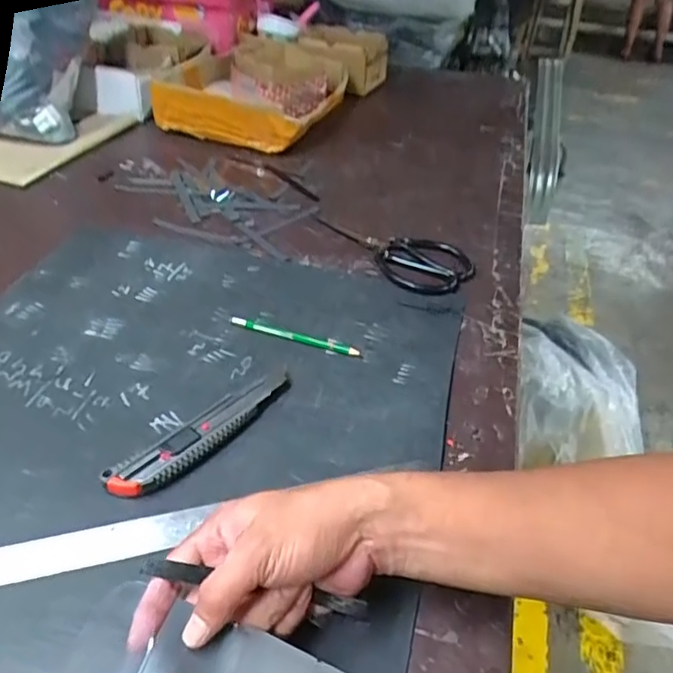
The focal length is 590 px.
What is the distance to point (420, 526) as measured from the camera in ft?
1.144

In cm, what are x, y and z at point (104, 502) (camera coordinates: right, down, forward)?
(-17.2, 12.3, 43.4)

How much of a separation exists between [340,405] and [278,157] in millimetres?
575

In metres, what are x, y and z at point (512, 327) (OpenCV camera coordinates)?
(0.186, -0.009, 0.619)

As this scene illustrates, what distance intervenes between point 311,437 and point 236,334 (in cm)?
15.3

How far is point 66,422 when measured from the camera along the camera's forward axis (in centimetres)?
49.3

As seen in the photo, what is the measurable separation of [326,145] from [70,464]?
2.370ft

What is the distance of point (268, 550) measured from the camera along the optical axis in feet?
1.051

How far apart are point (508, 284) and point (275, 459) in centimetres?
36.0

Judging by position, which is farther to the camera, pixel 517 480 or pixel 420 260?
pixel 420 260

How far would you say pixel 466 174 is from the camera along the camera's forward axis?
101.1 centimetres

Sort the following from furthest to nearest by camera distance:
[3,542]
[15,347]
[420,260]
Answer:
[420,260], [15,347], [3,542]

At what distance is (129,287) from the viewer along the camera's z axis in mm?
647

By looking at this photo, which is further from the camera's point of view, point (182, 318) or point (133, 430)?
point (182, 318)

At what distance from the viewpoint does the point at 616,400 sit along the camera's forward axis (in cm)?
137.6

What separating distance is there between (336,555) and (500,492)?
105 mm

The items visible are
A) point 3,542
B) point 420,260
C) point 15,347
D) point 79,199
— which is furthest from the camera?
point 79,199

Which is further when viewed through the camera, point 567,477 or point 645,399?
point 645,399

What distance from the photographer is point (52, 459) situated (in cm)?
46.2

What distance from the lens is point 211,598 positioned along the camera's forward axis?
1.046 feet

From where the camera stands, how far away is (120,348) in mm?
566

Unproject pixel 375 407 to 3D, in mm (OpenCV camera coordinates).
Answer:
(35, 63, 523)

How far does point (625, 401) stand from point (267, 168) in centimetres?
100.8
